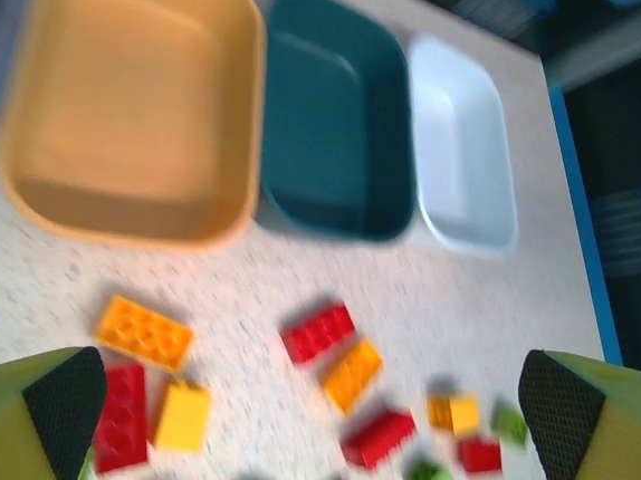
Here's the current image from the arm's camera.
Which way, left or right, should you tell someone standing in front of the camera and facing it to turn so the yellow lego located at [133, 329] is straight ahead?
right

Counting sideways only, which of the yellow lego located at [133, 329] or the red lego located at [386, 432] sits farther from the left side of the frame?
the red lego

